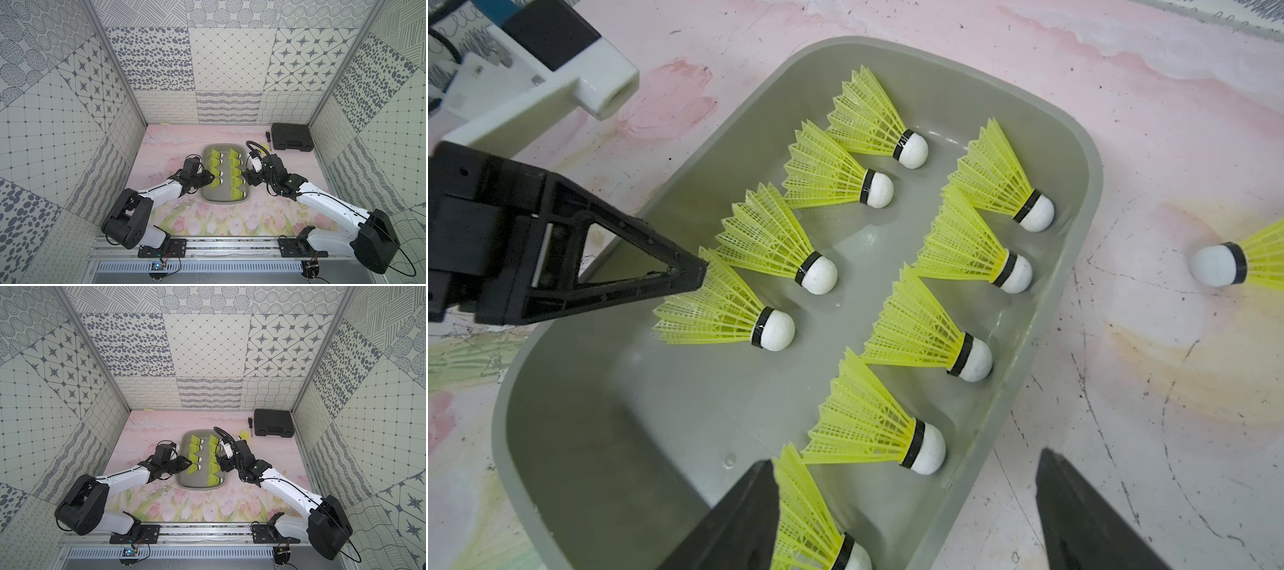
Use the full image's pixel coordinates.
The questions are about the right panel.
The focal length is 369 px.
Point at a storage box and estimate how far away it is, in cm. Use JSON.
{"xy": [656, 402], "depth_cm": 25.9}
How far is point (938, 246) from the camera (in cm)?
22.8
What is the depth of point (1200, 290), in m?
0.251
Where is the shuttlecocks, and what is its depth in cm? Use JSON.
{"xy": [912, 328], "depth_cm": 21.2}
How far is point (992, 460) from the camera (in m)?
0.225
